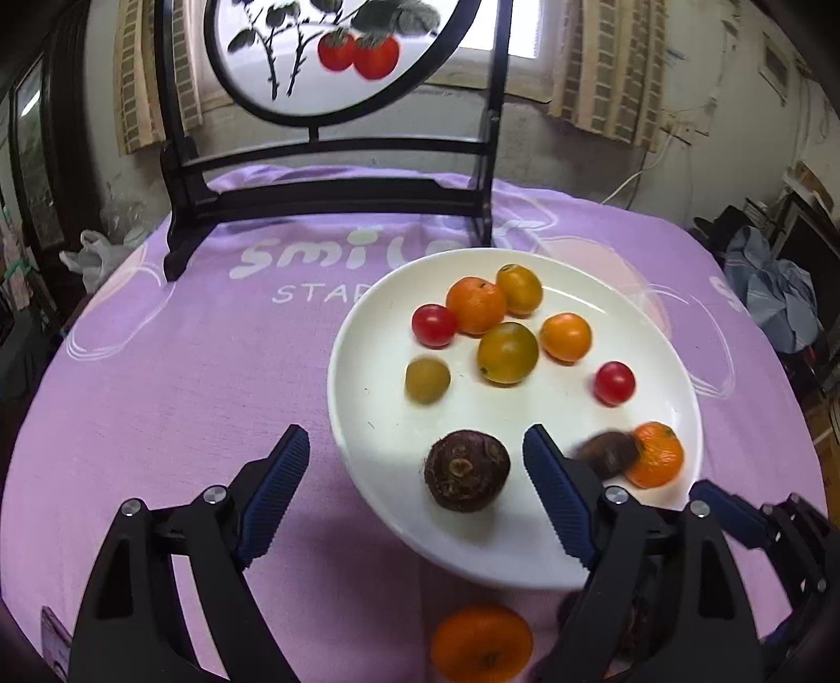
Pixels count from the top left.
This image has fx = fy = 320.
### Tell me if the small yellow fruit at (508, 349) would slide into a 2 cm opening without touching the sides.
No.

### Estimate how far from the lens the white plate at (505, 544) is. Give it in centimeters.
I'd say 13.7 cm.

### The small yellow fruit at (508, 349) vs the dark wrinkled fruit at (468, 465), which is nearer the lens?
Should be the dark wrinkled fruit.

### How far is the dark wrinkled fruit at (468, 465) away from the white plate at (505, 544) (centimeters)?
Around 4.8 cm.

